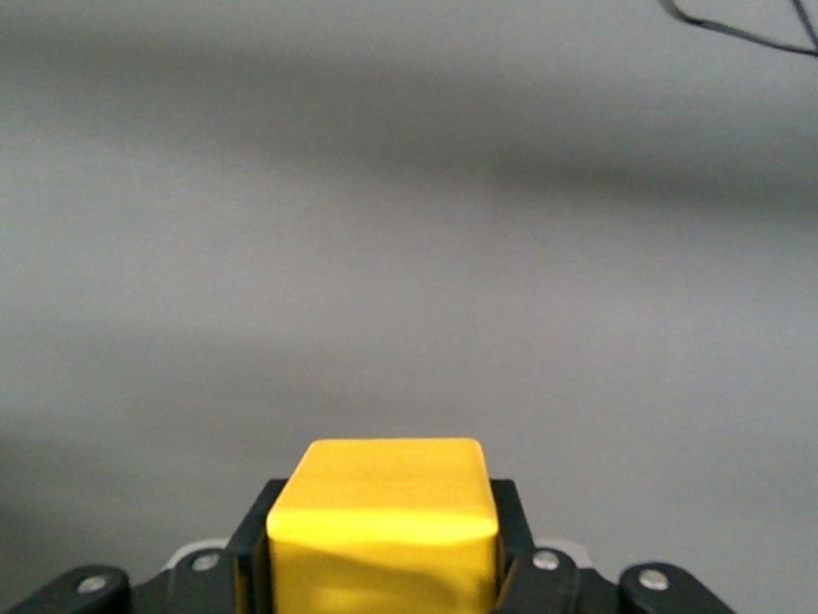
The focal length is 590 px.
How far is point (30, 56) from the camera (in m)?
0.506
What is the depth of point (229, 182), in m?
0.506
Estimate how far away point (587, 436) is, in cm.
50.8
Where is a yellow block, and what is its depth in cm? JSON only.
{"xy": [380, 524], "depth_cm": 12.1}
